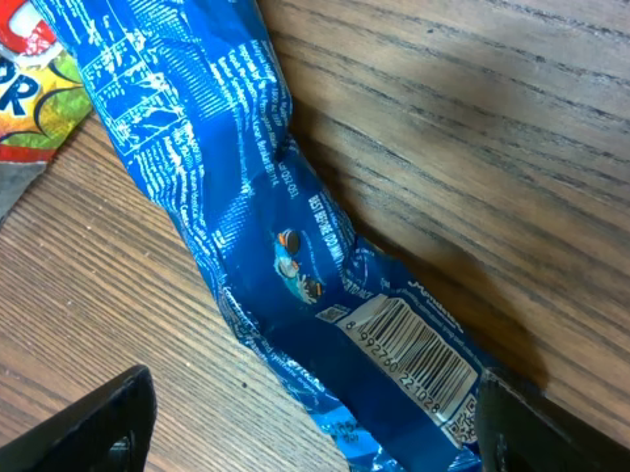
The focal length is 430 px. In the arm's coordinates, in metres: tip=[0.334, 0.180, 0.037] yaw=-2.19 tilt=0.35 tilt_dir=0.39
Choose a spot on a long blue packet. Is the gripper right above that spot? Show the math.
Long blue packet: pixel (361, 342)
Where the gripper would land: (311, 388)
Offset right in the image ≈ 0.009 m
Offset up in the image ≈ 0.008 m
Image right, in the arm's axes = (cos(yaw), sin(yaw)) = (cos(-2.19), sin(-2.19)) = (-0.580, -0.814)
Image up, in the arm's axes = (-sin(yaw), cos(yaw)) = (0.814, -0.580)
Move = offset right × image right + offset up × image up = 0.009 × (-0.580, -0.814) + 0.008 × (0.814, -0.580) = (0.001, -0.012) m
New position = tip + move = (0.334, 0.180) + (0.001, -0.012) = (0.335, 0.168) m
Length of the move = √(0.001² + (-0.012)²) = 0.012 m
Lined up (within 0.02 m)? 0.012 < 0.02, so yes
